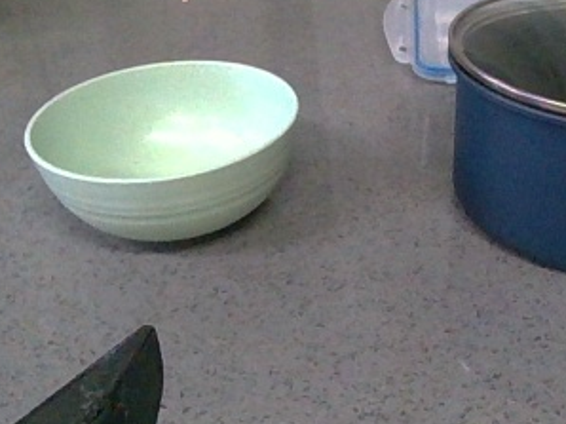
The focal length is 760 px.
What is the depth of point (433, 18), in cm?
53.3
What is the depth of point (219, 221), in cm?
36.2
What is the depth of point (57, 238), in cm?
38.5
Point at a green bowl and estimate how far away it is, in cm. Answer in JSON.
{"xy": [164, 151], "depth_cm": 42.9}
